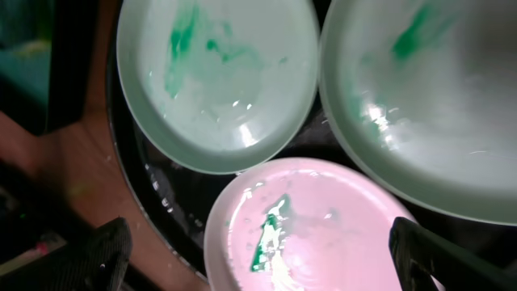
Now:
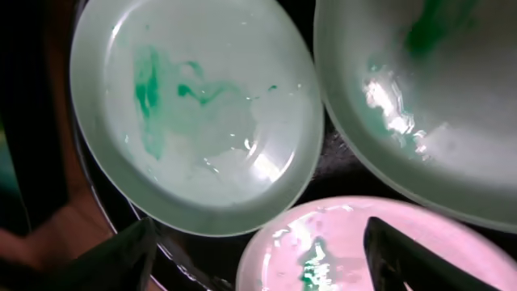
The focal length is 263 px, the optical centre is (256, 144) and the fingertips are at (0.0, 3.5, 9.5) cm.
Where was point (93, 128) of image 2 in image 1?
[126, 57]
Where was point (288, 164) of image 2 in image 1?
[276, 127]
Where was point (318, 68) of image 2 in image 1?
[321, 52]
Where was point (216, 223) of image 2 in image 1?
[206, 162]
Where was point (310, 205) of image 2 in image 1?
[286, 163]
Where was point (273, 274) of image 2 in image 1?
[240, 219]
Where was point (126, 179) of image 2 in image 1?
[141, 108]
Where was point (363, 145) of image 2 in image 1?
[339, 123]
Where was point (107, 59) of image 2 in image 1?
[155, 2]
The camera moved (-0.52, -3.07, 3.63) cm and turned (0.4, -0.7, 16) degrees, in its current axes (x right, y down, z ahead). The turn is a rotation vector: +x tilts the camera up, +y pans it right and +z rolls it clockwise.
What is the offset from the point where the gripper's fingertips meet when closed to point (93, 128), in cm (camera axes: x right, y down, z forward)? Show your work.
Match in image 1: (126, 57)
Lens distortion: small
Corrected for the turn = (126, 57) rotated by (-0.4, 0.7, -16) degrees = (112, 98)
Disparity in y = 98 - 128 = -30 px
Pixels from centre = 98 - 144 = -46 px
Depth = (focal length × move down - pixels from centre × move ahead) / disparity = (263 × (-3.07) - (-46) × 3.63) / (-30) = (-807.41 - (-166.98)) / (-30) = -640.43 / (-30) = 21.3 cm
Right of the camera = (x - centre x) × depth / focal length = (93 - 256) × 21.3 / 263 = -13.2 cm
Down from the camera = (y - centre y) × depth / focal length = (128 - 144) × 21.3 / 263 = -1.3 cm
From the fingertips = (right, down, depth) - fingertips = (-13.2, -1.3, 21.3) - (0.0, 3.5, 9.5) = (-13.2, -4.8, 11.8) cm
Would closing now pinch that exact spot? no
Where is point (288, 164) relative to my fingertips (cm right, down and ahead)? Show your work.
Match in image 1: (276, 127)
Lens distortion: small
Corrected for the turn = (276, 127) rotated by (-0.4, 0.7, -16) degrees = (274, 124)
Disparity in y = 124 - 164 = -40 px
Pixels from centre = 124 - 144 = -20 px
Depth = (focal length × move down - pixels from centre × move ahead) / disparity = (263 × (-3.07) - (-20) × 3.63) / (-40) = (-807.41 - (-72.6)) / (-40) = -734.81 / (-40) = 18.4 cm
Right of the camera = (x - centre x) × depth / focal length = (288 - 256) × 18.4 / 263 = 2.2 cm
Down from the camera = (y - centre y) × depth / focal length = (164 - 144) × 18.4 / 263 = 1.4 cm
From the fingertips = (right, down, depth) - fingertips = (2.2, 1.4, 18.4) - (0.0, 3.5, 9.5) = (2.2, -2.1, 8.9) cm
Would closing now pinch that exact spot? no
